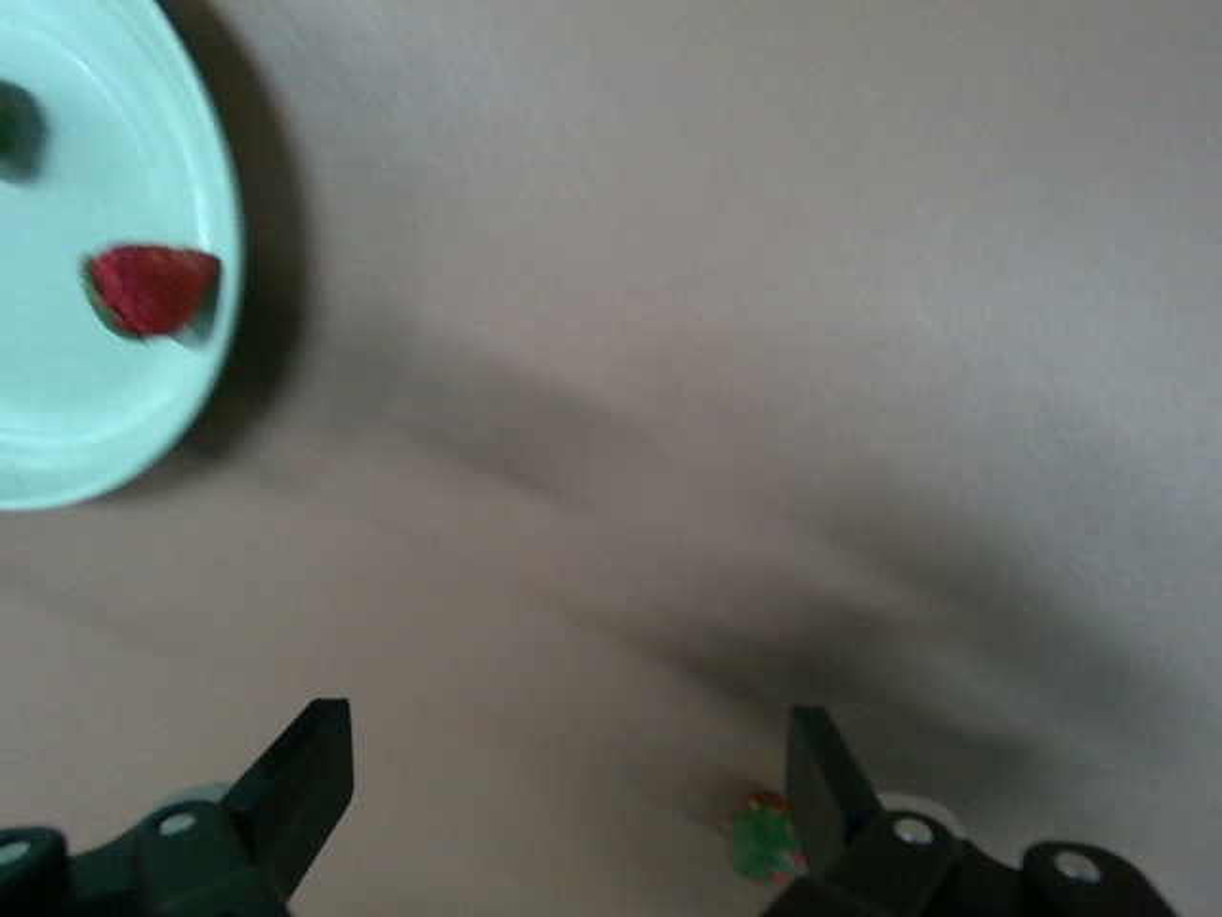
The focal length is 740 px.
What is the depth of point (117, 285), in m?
0.218
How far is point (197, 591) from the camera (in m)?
0.283
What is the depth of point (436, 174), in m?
0.231
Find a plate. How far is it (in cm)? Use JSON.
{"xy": [134, 153], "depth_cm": 23.3}
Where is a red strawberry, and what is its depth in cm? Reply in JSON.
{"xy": [146, 287], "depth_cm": 22.1}
